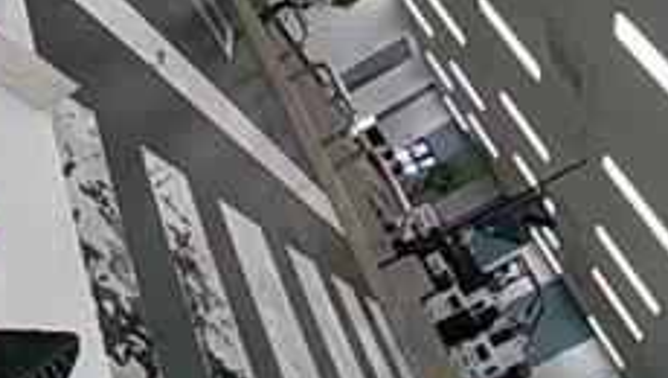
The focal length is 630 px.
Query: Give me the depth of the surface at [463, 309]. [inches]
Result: 350.3 in
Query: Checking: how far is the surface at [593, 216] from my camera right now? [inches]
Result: 326.9 in
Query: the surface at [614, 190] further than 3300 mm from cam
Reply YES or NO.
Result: YES
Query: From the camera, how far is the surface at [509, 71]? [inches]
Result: 321.8 in
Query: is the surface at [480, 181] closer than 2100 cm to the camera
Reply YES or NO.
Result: YES
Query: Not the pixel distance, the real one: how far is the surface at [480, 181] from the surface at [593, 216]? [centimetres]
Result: 493.6 cm
